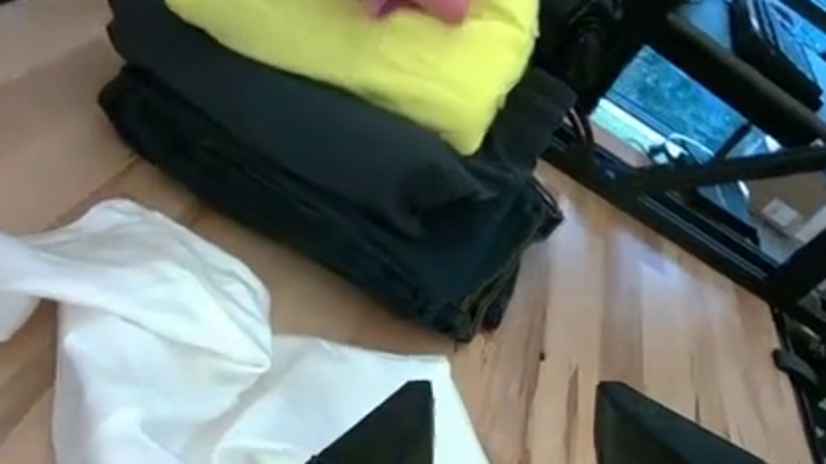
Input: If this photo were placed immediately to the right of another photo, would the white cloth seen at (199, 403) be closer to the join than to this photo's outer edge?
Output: yes
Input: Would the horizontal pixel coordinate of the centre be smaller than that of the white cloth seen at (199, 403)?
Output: no
